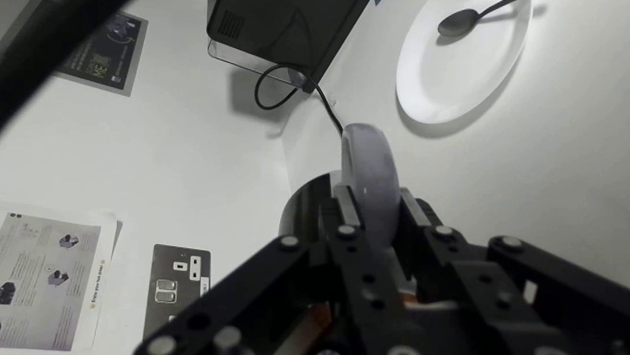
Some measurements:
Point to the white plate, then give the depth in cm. 446,83, 46.8 cm
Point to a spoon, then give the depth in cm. 459,22, 45.8 cm
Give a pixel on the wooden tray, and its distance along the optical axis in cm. not in view
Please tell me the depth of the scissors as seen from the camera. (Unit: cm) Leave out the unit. can't see any scissors
